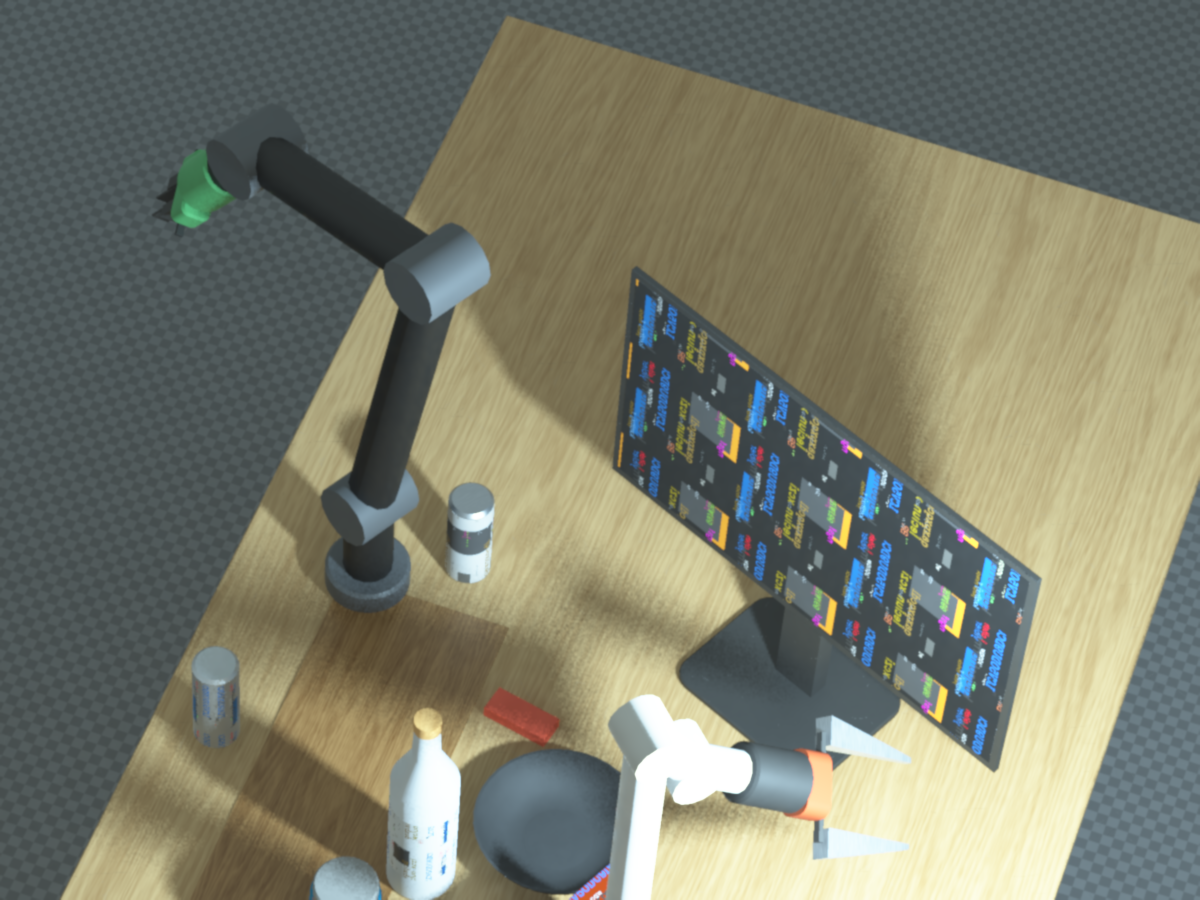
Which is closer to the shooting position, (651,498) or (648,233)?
(651,498)

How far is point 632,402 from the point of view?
5144 mm

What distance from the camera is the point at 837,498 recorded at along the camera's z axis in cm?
494.4

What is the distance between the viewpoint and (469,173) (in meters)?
5.723

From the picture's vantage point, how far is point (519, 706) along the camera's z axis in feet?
17.121

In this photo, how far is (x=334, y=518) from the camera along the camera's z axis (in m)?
5.207

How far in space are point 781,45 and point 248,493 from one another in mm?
1203

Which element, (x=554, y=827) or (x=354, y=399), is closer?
(x=554, y=827)

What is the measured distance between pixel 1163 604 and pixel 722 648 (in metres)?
1.410

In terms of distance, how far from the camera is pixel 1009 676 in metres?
4.901

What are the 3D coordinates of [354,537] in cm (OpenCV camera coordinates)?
(-27.8, 9.9, 519.3)

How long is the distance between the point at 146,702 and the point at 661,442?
4.669 ft

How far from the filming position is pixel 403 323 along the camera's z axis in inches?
190.45

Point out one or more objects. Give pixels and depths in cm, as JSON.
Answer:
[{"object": "block", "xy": [521, 717], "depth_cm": 521.0}]

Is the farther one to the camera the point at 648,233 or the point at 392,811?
the point at 648,233

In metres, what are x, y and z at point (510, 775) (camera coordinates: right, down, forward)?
(-0.101, 0.366, 5.145)

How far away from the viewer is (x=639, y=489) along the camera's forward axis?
206.59 inches

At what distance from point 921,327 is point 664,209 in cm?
36.0
